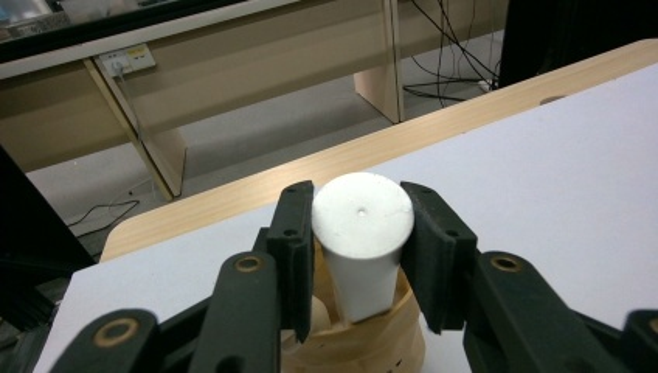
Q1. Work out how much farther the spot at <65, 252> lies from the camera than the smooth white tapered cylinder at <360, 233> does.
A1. ~0.98 metres

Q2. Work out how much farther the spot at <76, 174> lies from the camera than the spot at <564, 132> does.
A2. ~1.82 metres

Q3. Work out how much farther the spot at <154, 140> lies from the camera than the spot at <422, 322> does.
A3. ~1.42 metres

